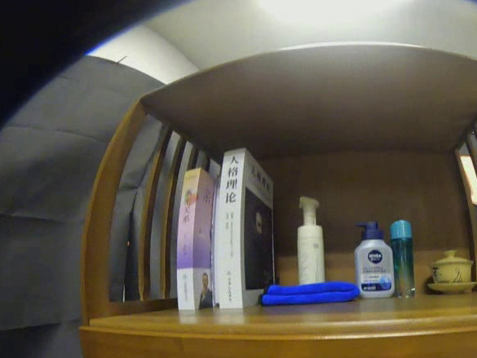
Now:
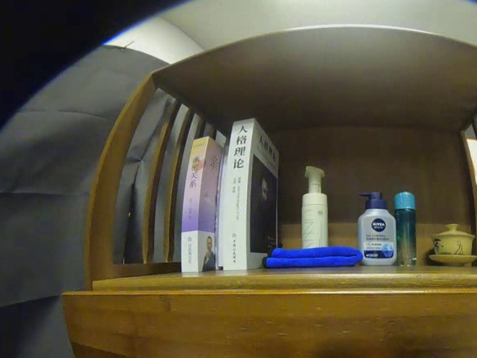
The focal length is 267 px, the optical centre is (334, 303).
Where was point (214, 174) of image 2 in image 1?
[208, 208]
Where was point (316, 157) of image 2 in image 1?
[310, 186]
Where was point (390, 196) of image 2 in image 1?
[386, 226]
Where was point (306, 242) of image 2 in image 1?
[303, 277]
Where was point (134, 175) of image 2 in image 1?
[132, 202]
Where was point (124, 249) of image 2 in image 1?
[124, 280]
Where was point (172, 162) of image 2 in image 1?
[167, 190]
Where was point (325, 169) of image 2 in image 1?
[320, 199]
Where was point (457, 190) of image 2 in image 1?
[454, 211]
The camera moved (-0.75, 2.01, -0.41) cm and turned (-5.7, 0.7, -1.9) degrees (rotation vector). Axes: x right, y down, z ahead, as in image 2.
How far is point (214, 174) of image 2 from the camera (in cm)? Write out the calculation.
Same point in image 1: (208, 208)
Lens distortion: too large to triangulate
Estimated depth ≈ 33.7 cm
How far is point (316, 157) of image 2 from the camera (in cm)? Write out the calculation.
Same point in image 1: (310, 186)
Lens distortion: too large to triangulate
Estimated depth ≈ 49.8 cm
